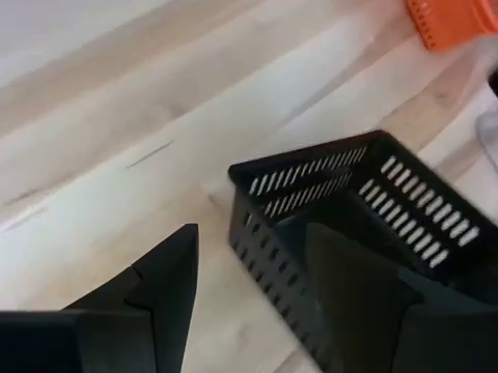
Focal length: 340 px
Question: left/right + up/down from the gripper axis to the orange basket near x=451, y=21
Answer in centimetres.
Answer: Right by 18.3 centimetres, up by 8.8 centimetres

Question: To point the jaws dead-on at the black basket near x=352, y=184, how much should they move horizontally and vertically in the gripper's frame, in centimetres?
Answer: Right by 8.6 centimetres, down by 3.8 centimetres

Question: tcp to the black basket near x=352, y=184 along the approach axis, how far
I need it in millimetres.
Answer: Approximately 154 millimetres

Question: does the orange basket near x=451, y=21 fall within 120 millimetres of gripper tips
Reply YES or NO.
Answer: NO

